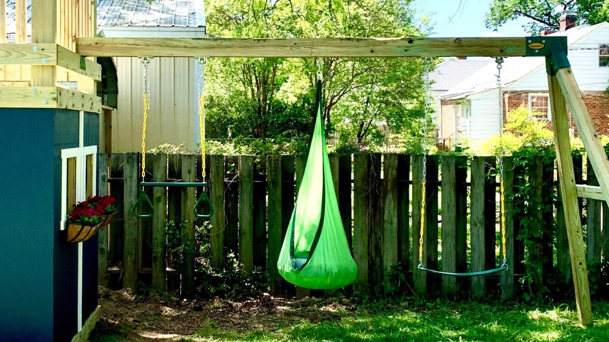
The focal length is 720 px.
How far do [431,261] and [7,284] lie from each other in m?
4.02

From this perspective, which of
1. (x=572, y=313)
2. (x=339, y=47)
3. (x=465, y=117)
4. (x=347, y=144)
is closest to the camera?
(x=339, y=47)

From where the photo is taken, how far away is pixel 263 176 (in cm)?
694

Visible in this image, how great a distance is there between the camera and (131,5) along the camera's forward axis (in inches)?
407

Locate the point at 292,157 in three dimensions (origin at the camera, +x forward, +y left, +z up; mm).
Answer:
(6849, 122, 131)

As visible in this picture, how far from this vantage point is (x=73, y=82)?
5877mm

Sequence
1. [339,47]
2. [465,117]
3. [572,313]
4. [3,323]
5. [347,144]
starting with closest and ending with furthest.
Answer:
[3,323] < [339,47] < [572,313] < [347,144] < [465,117]

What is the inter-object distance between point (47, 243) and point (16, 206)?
0.29 m

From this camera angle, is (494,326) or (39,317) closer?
(39,317)

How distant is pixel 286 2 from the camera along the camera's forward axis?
15165mm

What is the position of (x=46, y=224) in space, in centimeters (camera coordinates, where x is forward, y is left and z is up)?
(422, 156, -33)

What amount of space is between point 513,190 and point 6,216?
4446 mm

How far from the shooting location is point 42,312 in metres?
4.24

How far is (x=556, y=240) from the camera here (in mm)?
6839

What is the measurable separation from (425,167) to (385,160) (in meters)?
0.36

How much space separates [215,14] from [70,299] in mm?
14236

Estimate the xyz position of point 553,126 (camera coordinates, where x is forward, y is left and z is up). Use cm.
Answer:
(587, -190, 35)

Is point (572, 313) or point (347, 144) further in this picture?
point (347, 144)

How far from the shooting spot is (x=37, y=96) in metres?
4.16

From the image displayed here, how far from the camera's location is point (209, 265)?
6871 millimetres

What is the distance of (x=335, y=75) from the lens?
55.2 feet

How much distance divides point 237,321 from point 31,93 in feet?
9.30

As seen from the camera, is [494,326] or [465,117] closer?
[494,326]
